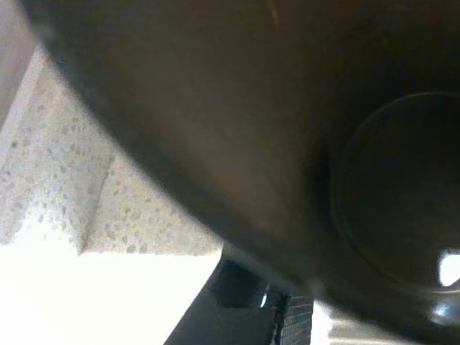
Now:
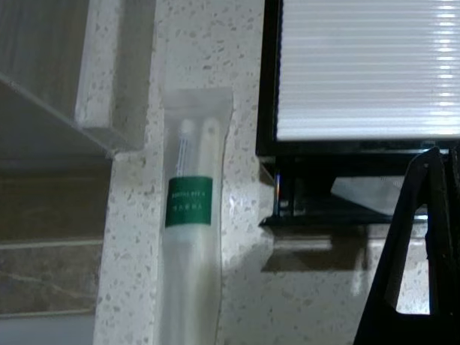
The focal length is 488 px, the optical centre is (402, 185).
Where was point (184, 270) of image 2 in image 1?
out of view
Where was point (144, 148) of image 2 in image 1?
out of view
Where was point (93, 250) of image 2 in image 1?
out of view
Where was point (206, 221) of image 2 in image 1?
out of view
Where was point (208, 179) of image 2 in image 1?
out of view
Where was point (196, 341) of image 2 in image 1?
out of view
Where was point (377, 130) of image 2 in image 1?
out of view
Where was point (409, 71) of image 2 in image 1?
out of view
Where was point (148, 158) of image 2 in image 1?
out of view
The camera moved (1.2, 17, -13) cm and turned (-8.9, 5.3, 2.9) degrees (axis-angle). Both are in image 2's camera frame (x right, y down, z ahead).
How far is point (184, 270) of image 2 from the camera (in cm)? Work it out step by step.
In image 1: out of view, so can't triangulate
Depth by eye ≈ 25.9 cm
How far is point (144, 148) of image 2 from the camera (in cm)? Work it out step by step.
In image 1: out of view, so can't triangulate
Depth by eye ≈ 29.2 cm
